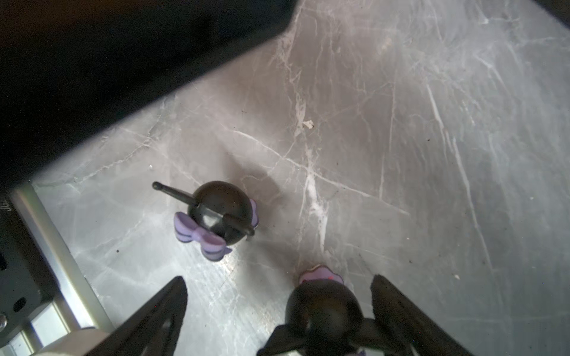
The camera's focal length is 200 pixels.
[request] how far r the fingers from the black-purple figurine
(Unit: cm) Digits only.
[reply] 4.3
